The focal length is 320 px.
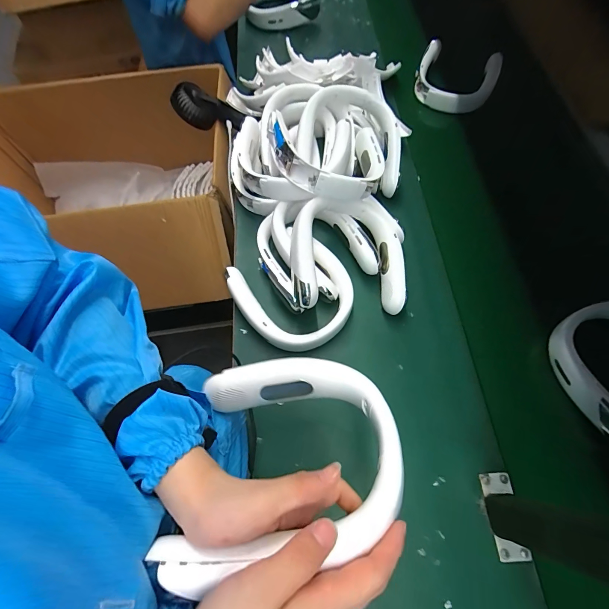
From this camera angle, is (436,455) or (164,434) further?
(436,455)

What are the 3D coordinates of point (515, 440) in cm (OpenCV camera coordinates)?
(37.6, 24.2, 57.8)

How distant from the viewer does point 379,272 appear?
0.57 m

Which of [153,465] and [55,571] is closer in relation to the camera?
[55,571]

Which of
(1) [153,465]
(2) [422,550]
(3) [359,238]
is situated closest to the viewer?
(1) [153,465]

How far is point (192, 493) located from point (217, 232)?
503 millimetres

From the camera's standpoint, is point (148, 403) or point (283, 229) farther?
point (283, 229)

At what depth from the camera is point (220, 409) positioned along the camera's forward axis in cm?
37.3

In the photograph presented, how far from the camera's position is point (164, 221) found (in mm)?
611

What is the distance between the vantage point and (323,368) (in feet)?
1.14

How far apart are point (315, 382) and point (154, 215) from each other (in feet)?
1.52

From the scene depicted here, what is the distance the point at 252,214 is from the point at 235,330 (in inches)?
10.08

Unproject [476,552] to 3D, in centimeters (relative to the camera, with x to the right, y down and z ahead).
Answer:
(22.2, 32.1, 41.9)

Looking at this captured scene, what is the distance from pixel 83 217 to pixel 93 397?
18.76 inches

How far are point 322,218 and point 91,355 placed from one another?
0.47 meters

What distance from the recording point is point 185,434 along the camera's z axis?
23.6 centimetres

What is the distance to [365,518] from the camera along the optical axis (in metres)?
0.23

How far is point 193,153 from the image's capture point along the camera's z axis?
1.00 m

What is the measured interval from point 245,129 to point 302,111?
0.425ft

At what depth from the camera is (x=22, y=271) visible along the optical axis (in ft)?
0.73

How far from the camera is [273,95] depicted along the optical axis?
0.70 m

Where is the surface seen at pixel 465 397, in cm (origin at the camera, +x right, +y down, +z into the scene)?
(25.4, 14.6, 51.0)

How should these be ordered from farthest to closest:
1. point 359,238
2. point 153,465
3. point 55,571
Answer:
point 359,238 → point 153,465 → point 55,571
